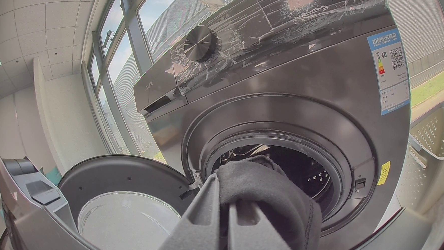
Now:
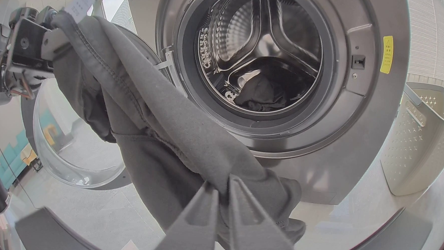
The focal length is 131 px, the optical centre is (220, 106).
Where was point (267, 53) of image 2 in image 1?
hidden
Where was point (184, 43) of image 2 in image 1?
[212, 171]
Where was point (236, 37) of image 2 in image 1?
hidden
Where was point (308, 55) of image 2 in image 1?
hidden
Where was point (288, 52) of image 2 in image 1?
hidden
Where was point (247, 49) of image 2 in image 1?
hidden
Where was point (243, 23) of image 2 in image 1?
hidden
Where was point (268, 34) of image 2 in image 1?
hidden
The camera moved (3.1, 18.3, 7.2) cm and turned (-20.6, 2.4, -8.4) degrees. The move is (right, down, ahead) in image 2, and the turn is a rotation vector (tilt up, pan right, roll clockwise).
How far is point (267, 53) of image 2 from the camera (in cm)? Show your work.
Same point in image 1: hidden, so can't triangulate
Depth by eye ≈ 44.6 cm
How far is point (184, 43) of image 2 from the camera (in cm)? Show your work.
Same point in image 1: (212, 171)
Lens distortion: too large to triangulate
Depth by eye ≈ 27.4 cm
